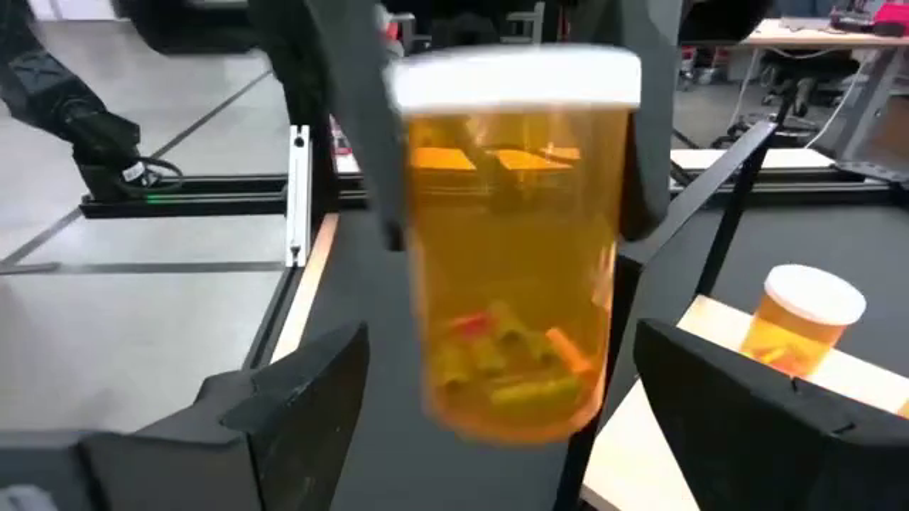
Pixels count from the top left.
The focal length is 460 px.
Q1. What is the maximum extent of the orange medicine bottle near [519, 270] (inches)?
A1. Roughly 3.0 in.

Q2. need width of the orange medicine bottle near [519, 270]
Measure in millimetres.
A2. Roughly 40 mm.

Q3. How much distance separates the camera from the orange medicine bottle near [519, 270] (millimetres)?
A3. Roughly 83 mm.

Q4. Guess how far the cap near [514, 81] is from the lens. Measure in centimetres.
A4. Roughly 7.0 cm.

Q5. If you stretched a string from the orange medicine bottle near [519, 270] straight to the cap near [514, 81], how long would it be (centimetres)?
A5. Roughly 3.2 cm.

